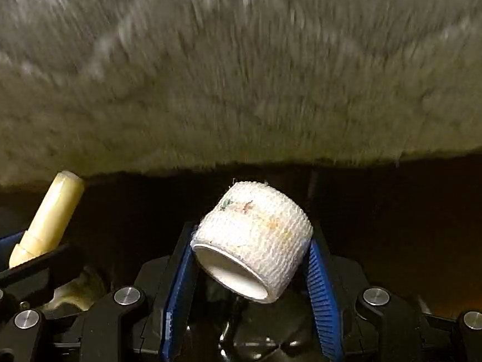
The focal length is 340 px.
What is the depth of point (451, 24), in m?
0.08
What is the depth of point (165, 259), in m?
0.10
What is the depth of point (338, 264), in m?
0.09
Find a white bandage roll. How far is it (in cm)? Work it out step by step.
Location: (253, 241)
Edge pixels: (208, 213), (298, 266)
Size in the image = √((298 − 208)² + (266 − 213)²) = 104 px
Real size ≈ 3.1 cm
Distance from the camera = focal length × real size / size in the image = 340 × 3.1 / 104 = 10.1 cm
